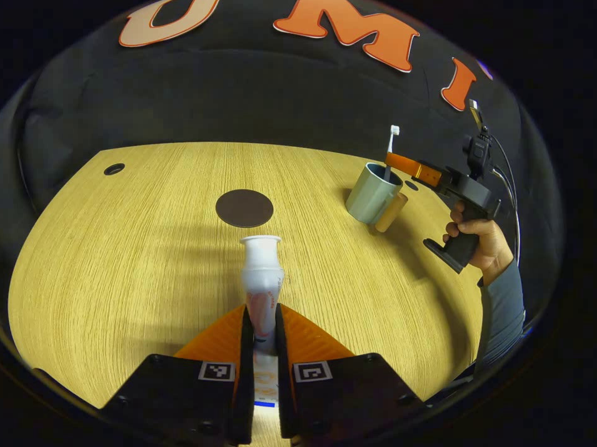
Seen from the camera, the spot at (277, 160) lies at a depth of 50.3 cm.
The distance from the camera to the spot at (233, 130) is 48.6 cm.
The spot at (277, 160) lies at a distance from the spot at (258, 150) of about 7.4 cm.
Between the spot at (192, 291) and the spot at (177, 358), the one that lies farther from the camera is the spot at (192, 291).
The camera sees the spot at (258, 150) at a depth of 52.0 cm.
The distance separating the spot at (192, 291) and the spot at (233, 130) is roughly 48.8 cm.
